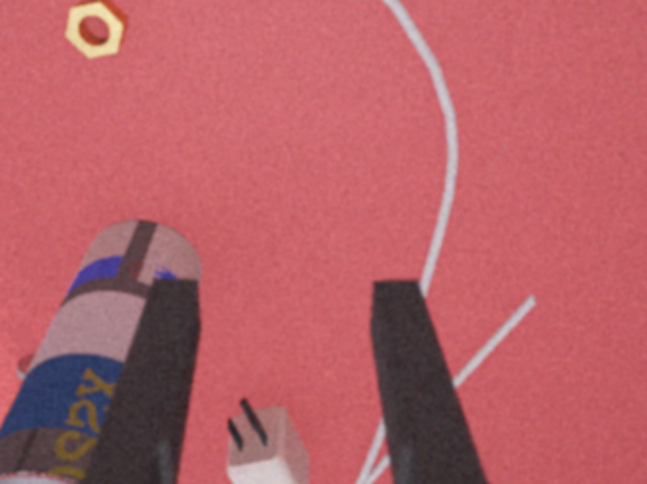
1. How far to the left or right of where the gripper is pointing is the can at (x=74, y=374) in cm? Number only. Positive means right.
-6.8
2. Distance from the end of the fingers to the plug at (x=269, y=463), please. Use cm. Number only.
23.0
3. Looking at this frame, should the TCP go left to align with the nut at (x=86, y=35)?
yes
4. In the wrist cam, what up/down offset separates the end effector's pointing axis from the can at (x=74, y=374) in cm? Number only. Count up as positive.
-8.3
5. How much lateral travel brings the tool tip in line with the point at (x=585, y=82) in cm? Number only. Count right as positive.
+11.6
